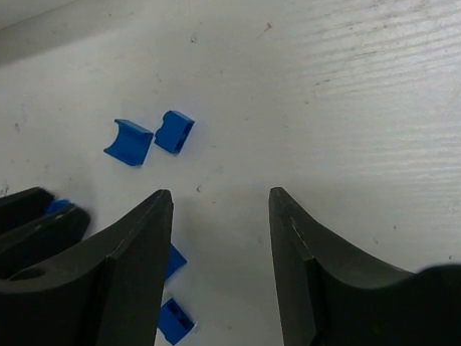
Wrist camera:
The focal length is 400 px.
Sliding the blue lego @ column 130, row 147 straight sideways out of the frame, which way is the shorter trip, right or left?
Left

Which half of the frame is the better place to drop a tool that must not touch the blue lego @ column 130, row 147, right or left?
Right

